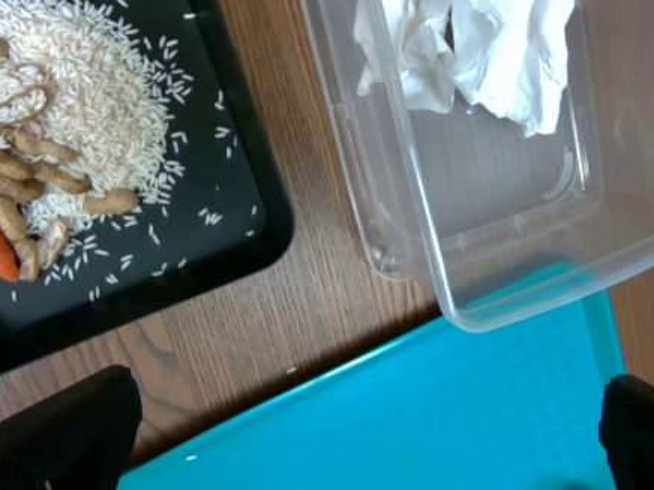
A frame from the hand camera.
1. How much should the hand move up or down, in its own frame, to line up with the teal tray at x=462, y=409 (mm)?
Move 207 mm down.
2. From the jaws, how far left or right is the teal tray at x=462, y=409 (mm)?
Close to 66 mm right.
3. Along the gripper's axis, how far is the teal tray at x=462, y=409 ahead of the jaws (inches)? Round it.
7 in forward.
